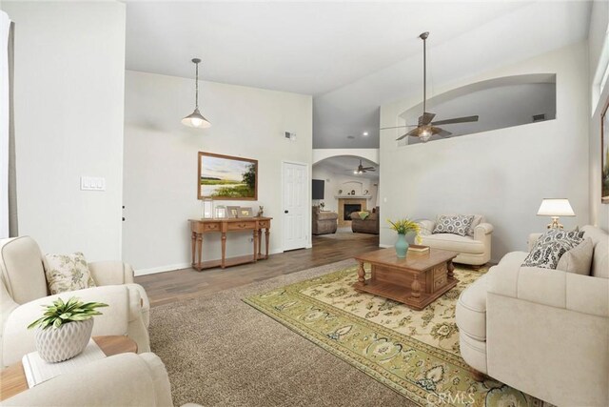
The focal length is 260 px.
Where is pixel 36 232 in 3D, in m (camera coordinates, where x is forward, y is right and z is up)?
(2.15, -2.19, -0.23)

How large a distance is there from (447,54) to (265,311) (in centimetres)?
451

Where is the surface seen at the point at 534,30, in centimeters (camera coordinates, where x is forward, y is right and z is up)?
(354, 309, 232)

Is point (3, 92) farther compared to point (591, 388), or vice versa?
point (3, 92)

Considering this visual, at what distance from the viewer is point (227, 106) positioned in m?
4.84

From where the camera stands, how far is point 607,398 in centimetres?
119

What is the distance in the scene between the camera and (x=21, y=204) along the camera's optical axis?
6.82 ft

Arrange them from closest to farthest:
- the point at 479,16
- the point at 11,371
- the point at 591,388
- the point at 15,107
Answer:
the point at 11,371 < the point at 591,388 < the point at 15,107 < the point at 479,16

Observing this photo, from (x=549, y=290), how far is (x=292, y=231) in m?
4.83

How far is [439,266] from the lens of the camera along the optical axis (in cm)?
307

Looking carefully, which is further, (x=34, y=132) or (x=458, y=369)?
(x=34, y=132)

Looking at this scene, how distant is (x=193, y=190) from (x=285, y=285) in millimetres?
2349

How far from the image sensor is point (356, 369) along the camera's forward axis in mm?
1715

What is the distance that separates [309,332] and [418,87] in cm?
511

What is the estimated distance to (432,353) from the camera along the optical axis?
1.88 m

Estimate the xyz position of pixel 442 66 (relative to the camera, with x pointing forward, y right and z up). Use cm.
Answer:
(443, 232, 231)

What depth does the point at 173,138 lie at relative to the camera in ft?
14.0

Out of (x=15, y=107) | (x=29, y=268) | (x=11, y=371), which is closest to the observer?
(x=11, y=371)

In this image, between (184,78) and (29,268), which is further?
(184,78)

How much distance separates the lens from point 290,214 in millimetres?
5867

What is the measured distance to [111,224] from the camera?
2.47 m

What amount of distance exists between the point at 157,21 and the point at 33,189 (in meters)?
2.28

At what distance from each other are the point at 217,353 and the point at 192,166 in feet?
10.9
